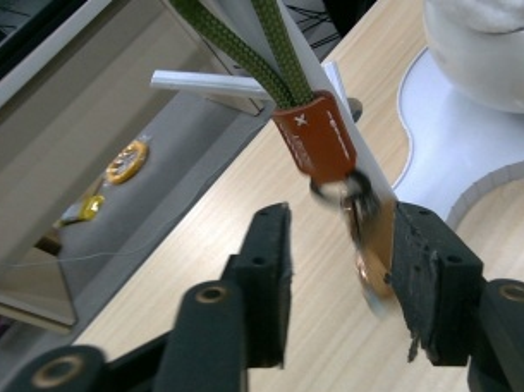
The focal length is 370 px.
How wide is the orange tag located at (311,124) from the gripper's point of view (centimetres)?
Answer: Maybe 2.2 centimetres.
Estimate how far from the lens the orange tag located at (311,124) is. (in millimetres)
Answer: It's 140 millimetres away.
